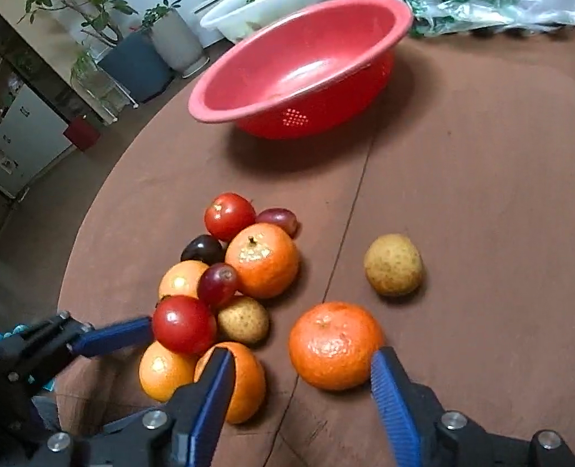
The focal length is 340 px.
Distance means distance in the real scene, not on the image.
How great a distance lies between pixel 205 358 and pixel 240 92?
0.793 ft

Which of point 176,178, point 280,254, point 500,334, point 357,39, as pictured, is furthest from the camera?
point 176,178

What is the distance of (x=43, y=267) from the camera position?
185.7cm

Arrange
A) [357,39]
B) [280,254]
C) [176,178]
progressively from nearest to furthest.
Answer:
[280,254], [357,39], [176,178]

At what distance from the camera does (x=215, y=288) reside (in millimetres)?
153

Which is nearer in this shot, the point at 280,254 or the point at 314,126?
the point at 280,254

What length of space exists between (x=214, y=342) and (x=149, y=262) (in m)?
0.145

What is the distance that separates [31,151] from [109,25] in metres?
2.115

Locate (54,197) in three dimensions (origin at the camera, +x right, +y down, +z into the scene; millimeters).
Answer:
(-2108, -379, 2556)

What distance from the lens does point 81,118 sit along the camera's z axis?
2.649 metres

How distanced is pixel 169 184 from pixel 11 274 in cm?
307.6

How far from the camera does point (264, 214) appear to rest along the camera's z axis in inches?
7.70

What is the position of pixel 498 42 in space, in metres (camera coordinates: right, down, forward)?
(0.176, -0.171, 0.218)

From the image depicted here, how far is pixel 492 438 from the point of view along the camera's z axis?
63 mm

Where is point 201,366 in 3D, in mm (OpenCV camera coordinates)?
(-39, 59, 141)

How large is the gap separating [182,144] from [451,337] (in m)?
0.348

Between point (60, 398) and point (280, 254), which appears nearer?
point (280, 254)

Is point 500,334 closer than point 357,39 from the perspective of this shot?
Yes

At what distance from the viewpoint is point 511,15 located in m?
0.173

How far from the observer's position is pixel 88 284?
1.029 ft

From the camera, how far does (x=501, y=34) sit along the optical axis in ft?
0.729

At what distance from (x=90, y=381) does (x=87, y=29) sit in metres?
2.769

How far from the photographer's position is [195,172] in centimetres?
31.7
